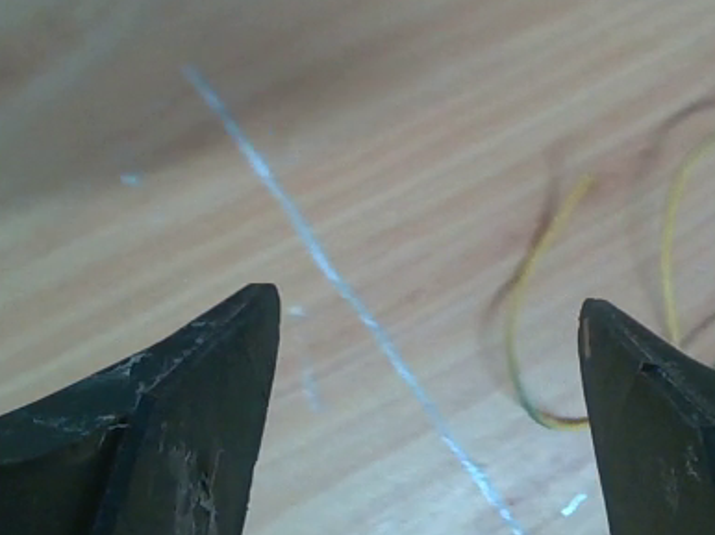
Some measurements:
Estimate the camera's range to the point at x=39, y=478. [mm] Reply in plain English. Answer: The z-distance from the camera to the point at x=39, y=478 is 65 millimeters.
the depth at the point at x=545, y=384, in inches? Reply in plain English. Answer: From where the picture was taken, the point at x=545, y=384 is about 8.5 inches away.
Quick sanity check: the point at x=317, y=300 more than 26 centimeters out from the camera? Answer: No
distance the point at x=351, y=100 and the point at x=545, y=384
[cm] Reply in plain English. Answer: A string stretched from the point at x=351, y=100 to the point at x=545, y=384 would measure 10.2 centimeters.
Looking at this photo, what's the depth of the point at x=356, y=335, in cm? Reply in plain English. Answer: Seen from the camera, the point at x=356, y=335 lies at a depth of 20.1 centimeters.
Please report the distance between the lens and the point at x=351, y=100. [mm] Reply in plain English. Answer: From the viewpoint of this photo, the point at x=351, y=100 is 186 millimeters away.
